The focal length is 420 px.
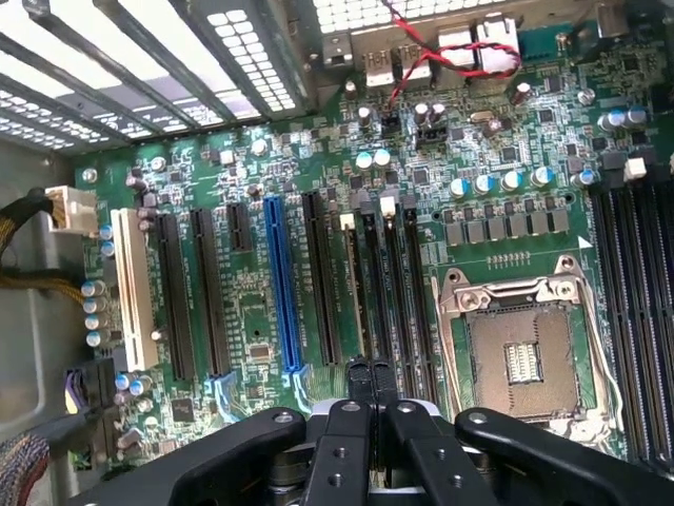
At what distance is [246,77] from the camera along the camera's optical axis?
17.2cm

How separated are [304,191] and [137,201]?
94mm

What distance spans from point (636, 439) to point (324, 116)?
0.23 meters

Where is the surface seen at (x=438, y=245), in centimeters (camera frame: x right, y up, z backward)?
(5.3, 0.7, -21.4)

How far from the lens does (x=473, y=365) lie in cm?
20.9

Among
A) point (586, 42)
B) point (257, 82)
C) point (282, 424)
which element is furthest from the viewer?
point (586, 42)

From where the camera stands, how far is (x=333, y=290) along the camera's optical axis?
0.22 meters

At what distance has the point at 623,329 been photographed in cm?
19.9

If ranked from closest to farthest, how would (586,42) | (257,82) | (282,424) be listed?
(282,424), (257,82), (586,42)

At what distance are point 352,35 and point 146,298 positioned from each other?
0.556 ft

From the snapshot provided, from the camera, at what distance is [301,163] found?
223 millimetres

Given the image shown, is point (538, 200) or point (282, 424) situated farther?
point (538, 200)

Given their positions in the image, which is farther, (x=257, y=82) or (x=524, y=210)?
(x=524, y=210)

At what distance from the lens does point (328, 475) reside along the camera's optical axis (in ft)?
0.25

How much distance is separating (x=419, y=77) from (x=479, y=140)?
0.04 m

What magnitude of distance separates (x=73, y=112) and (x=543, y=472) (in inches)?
8.68

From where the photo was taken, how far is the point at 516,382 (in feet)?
0.68

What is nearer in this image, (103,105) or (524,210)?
(103,105)

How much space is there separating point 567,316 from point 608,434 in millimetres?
61

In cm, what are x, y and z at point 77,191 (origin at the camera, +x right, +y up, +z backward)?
(-13.8, 3.5, -21.9)

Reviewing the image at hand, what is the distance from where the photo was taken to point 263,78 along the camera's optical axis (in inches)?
6.88

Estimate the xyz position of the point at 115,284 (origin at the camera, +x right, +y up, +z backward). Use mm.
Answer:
(-123, -15, -230)

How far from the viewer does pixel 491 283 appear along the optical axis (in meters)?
0.21
